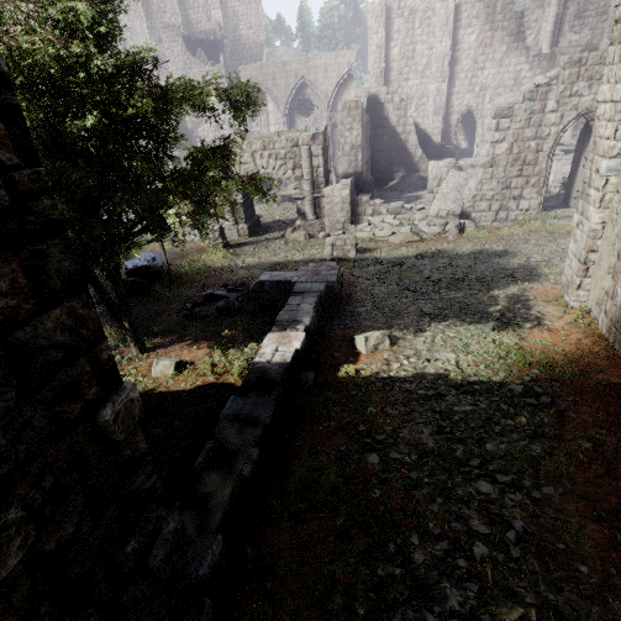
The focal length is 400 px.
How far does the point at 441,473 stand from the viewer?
6.15 metres

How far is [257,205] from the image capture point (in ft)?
99.6

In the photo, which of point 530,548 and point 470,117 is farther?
point 470,117

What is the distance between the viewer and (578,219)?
1113cm

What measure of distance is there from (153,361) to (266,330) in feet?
10.5

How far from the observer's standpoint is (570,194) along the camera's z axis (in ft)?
63.9

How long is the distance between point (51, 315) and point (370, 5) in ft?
130

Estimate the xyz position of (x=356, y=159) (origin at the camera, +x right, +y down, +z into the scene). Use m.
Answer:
(2.53, -8.62, 23.92)

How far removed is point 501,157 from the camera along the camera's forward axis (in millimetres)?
18337

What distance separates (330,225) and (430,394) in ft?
47.4

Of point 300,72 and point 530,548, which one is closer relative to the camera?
point 530,548

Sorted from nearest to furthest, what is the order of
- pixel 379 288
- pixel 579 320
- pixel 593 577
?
pixel 593 577
pixel 579 320
pixel 379 288

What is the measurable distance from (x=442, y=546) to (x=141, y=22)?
62.9 metres

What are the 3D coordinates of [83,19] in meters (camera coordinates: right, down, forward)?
(-3.22, -4.07, 5.70)

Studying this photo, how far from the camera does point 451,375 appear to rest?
8.55 metres

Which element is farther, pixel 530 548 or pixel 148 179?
pixel 148 179

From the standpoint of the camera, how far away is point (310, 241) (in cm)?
2074

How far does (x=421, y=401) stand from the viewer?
7821 mm

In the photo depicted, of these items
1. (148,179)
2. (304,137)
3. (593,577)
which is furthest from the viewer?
(304,137)

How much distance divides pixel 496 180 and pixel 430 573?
58.9 feet

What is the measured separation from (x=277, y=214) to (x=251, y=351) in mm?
18777

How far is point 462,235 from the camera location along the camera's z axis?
18.7 metres

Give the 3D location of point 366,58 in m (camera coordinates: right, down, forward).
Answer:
(9.50, -44.54, 75.24)
